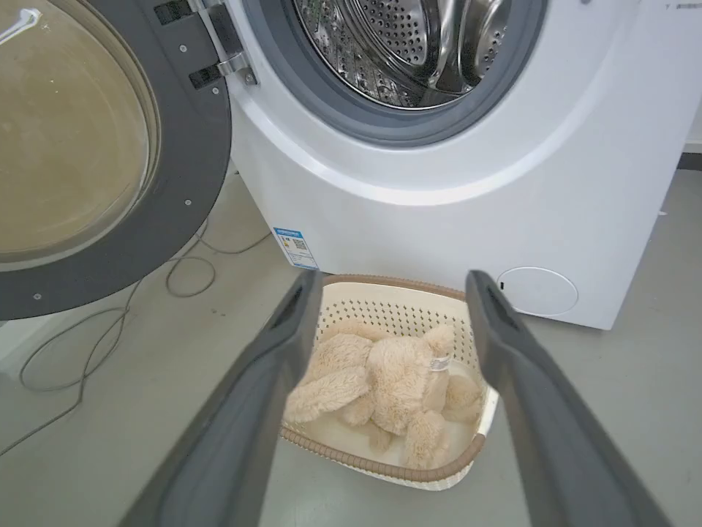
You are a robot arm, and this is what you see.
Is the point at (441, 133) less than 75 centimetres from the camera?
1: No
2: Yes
2
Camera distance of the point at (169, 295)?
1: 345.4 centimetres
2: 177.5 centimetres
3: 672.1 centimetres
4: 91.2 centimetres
4
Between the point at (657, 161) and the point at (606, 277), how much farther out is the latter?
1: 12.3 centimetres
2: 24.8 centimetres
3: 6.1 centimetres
1
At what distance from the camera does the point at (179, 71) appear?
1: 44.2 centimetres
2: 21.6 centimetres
1
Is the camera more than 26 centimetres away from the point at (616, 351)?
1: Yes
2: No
1
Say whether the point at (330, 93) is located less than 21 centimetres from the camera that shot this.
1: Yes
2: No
2
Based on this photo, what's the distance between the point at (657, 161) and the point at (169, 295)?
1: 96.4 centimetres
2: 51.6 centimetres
1
